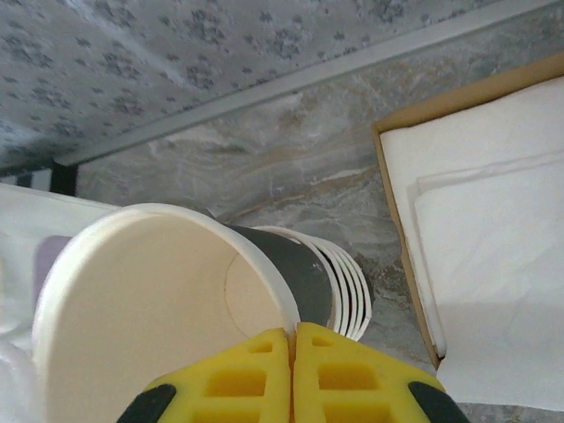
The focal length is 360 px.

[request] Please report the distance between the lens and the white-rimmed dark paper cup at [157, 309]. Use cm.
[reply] 14.4
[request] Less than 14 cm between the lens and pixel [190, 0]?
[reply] No
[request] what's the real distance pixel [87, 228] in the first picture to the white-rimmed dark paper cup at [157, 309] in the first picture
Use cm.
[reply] 4.8
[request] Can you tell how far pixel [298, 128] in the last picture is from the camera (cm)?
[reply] 41.2
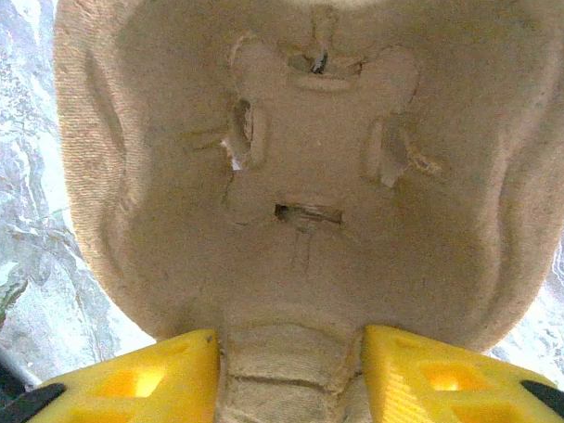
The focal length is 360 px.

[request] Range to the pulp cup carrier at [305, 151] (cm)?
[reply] 11.6
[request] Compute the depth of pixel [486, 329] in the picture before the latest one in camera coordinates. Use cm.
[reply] 28.0
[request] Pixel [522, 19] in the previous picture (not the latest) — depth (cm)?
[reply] 34.2
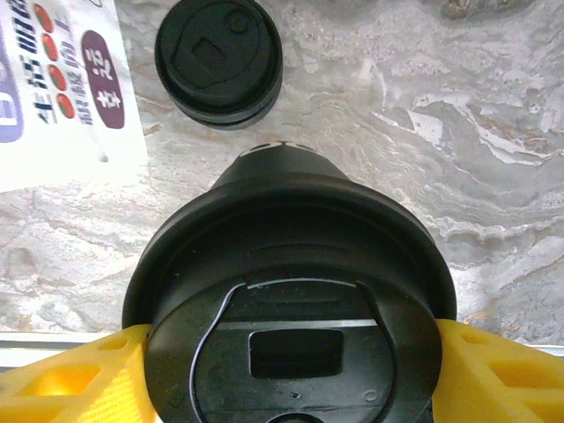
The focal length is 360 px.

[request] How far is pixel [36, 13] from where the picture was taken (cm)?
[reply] 20.8
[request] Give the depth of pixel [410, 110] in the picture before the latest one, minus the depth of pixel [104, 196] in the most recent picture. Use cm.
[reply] -23.1
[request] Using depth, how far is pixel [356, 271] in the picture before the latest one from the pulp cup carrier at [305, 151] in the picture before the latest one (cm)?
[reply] 4.1
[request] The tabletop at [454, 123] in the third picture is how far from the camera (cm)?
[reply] 29.9
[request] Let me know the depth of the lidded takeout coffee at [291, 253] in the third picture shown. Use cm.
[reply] 7.6
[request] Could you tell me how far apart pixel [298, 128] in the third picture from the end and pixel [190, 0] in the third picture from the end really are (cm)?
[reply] 16.5
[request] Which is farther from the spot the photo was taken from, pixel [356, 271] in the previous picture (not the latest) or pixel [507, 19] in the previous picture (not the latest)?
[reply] pixel [356, 271] in the previous picture (not the latest)
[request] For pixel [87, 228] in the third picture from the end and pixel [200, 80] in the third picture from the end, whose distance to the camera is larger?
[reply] pixel [200, 80] in the third picture from the end
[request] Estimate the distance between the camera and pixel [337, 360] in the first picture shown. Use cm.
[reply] 7.2
